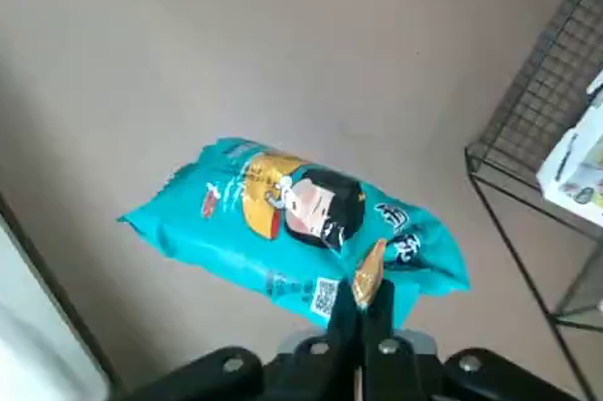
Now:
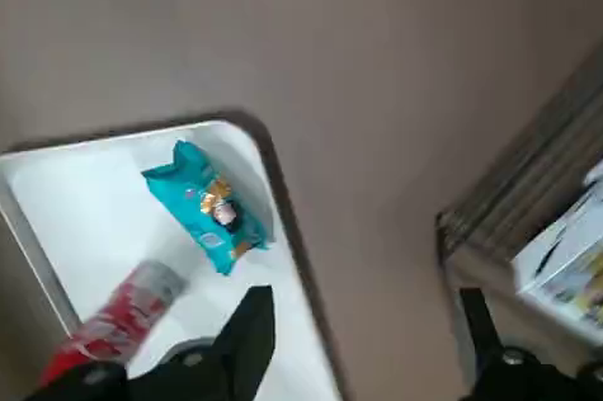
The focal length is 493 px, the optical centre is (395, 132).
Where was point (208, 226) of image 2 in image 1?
hidden
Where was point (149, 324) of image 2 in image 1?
hidden
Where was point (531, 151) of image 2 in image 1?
[536, 77]
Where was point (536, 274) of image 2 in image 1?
[555, 181]
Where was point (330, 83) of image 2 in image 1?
[357, 42]
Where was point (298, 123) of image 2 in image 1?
[335, 82]
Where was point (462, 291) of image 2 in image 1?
on the gripper
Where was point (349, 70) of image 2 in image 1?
[371, 29]
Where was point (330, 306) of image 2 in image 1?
hidden
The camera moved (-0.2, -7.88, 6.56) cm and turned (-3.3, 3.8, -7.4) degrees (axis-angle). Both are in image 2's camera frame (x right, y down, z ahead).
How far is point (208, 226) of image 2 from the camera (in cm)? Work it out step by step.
Same point in image 1: hidden, so can't triangulate
Estimated depth ≈ 41.3 cm
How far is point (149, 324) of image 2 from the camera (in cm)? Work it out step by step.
Same point in image 1: hidden, so can't triangulate
Estimated depth ≈ 43.4 cm
